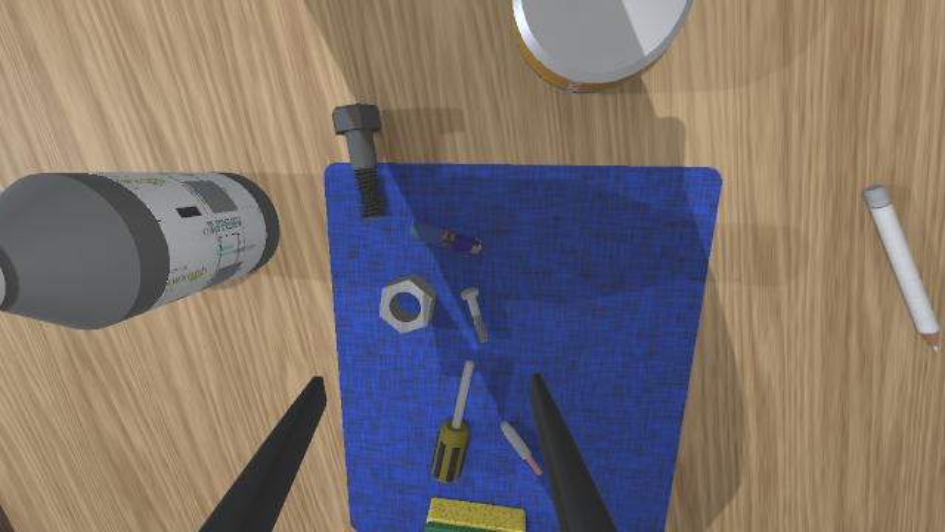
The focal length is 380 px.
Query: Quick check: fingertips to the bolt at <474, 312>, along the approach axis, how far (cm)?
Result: 12 cm ahead.
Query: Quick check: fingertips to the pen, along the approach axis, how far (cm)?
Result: 10 cm ahead.
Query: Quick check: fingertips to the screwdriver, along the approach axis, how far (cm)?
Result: 10 cm ahead.
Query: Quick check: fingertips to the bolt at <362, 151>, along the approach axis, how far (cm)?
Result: 14 cm ahead.
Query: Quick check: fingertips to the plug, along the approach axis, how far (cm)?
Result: 10 cm ahead.
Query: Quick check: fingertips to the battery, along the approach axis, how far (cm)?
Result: 13 cm ahead.
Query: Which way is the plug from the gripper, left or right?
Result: Easy: right.
